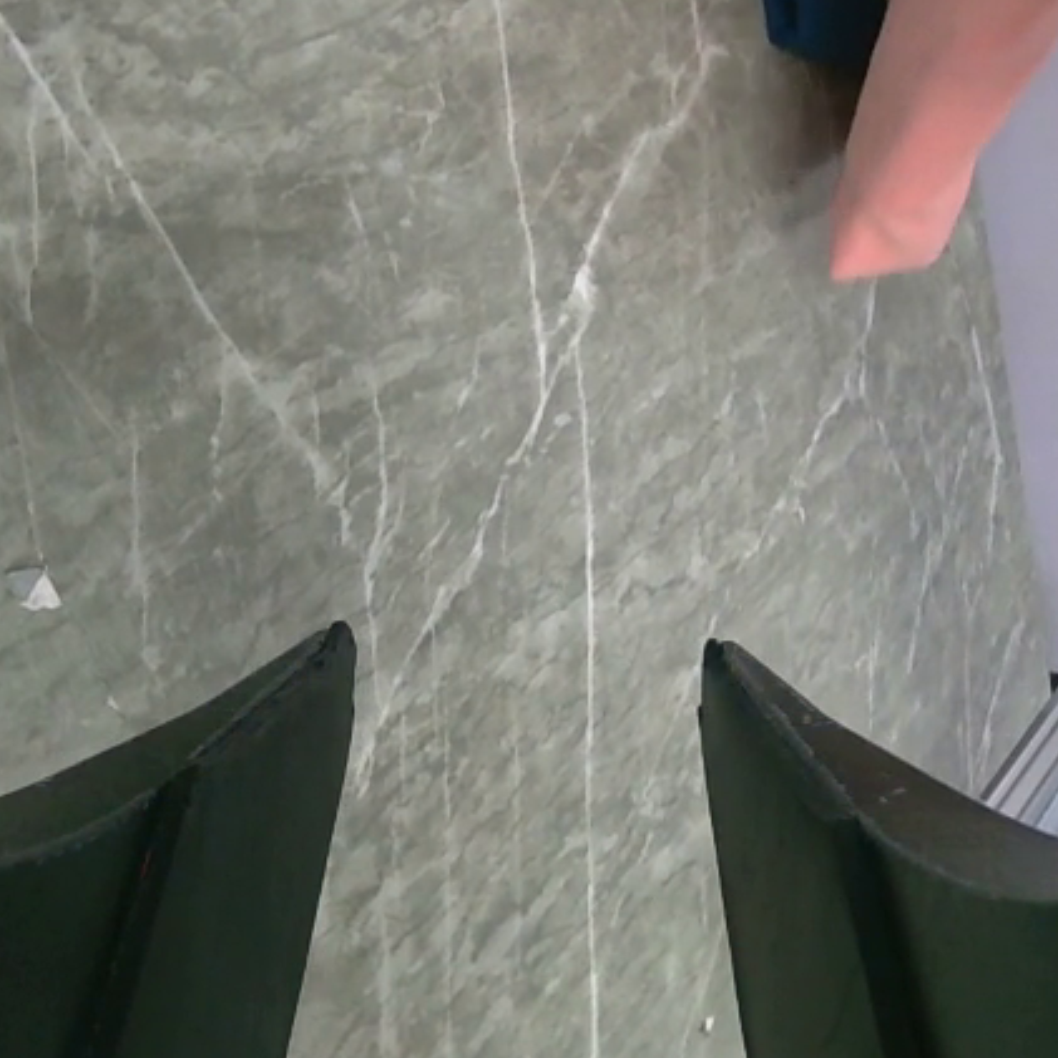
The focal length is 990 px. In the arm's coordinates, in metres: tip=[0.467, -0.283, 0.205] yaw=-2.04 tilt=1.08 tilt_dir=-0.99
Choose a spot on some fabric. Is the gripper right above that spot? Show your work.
Fabric: at (983, 6)
Where the gripper would land: (112, 594)
Error right in the image ≈ 0.287 m
Error up in the image ≈ 0.230 m
Image right, in the arm's axes = (cos(yaw), sin(yaw)) = (cos(-2.04), sin(-2.04)) = (-0.452, -0.892)
Image up, in the arm's axes = (-sin(yaw), cos(yaw)) = (0.892, -0.452)
Move = error right · image right + error up · image up = 0.287 · (-0.452, -0.892) + 0.230 · (0.892, -0.452) = (0.075, -0.360) m
New position = tip + move = (0.467, -0.283) + (0.075, -0.360) = (0.542, -0.643) m
Distance to move = √(0.075² + (-0.360)²) = 0.368 m
Lined up (within 0.02 m)? 0.368 ≥ 0.02, so no
